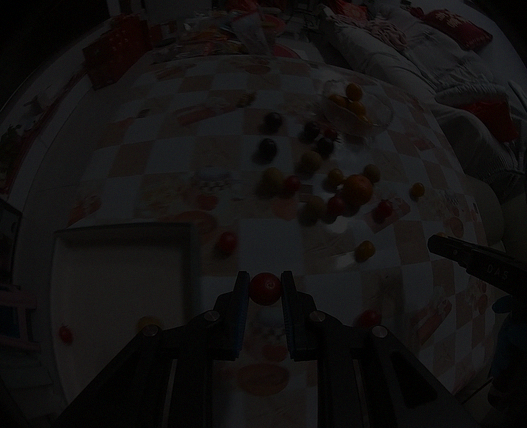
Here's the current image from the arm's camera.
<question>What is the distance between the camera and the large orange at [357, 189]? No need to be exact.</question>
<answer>about 8 inches</answer>
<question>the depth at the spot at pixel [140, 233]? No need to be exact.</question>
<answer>about 7 inches</answer>
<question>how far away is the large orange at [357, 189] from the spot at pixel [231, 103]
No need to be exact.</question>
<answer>about 9 inches</answer>
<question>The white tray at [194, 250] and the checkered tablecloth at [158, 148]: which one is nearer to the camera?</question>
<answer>the white tray</answer>
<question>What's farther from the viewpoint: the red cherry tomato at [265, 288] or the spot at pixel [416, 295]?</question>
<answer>the spot at pixel [416, 295]</answer>
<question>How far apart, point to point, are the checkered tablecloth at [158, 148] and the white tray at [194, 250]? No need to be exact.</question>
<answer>about 7 inches</answer>
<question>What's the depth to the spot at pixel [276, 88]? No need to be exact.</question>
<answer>about 12 inches</answer>
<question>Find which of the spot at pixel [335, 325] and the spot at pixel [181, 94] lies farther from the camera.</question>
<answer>the spot at pixel [181, 94]</answer>
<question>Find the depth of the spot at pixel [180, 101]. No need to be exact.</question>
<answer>about 11 inches</answer>
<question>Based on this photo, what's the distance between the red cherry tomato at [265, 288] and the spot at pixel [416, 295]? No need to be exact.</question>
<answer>about 9 inches</answer>
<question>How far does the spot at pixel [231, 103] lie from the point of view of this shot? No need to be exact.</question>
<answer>about 11 inches</answer>
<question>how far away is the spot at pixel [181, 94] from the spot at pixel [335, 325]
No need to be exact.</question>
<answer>about 16 inches</answer>
